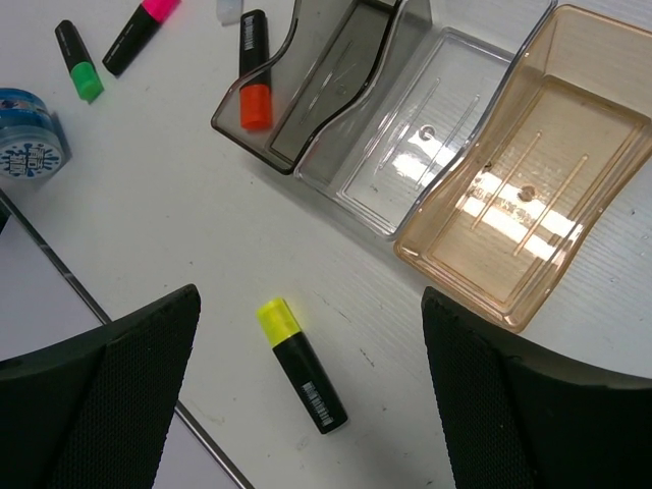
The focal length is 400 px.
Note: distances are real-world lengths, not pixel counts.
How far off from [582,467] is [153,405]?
0.101m

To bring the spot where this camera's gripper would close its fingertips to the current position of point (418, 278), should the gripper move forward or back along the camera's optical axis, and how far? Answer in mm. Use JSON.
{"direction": "forward", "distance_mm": 139}

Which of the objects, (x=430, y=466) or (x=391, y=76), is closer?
(x=430, y=466)

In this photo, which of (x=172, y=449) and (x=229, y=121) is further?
(x=172, y=449)

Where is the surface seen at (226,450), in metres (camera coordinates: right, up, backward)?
(-0.084, -0.169, -0.334)

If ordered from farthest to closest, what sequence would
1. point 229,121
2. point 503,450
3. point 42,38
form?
point 42,38 → point 229,121 → point 503,450

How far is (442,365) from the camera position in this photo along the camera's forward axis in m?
0.123

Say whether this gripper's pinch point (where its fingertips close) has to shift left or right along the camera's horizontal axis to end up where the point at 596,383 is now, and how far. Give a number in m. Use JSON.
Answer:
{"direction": "right", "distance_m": 0.049}

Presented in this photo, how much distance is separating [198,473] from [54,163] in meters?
0.353

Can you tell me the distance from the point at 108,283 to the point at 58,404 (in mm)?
371

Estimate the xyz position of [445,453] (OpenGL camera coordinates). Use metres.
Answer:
(0.081, -0.138, -0.270)

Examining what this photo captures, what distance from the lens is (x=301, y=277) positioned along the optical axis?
1.055 feet

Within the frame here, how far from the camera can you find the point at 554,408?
64mm

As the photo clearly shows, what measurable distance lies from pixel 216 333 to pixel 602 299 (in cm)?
28.9

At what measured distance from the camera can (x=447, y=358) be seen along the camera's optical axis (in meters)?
0.118

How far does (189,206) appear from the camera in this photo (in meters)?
0.370

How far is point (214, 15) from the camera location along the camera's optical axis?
1.243 ft

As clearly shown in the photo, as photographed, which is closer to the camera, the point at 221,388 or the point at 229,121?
the point at 229,121

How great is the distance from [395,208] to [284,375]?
0.519 feet

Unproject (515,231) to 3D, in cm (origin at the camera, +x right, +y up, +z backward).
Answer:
(12.7, 1.3, -26.5)

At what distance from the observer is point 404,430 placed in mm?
281

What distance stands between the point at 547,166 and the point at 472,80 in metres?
0.082

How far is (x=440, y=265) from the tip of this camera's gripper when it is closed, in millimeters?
158

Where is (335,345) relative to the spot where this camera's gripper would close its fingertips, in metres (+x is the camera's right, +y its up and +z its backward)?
(0.013, -0.056, -0.156)

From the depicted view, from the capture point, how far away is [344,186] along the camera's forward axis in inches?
12.24

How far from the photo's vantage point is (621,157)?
247 mm

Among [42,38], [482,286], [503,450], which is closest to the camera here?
[503,450]
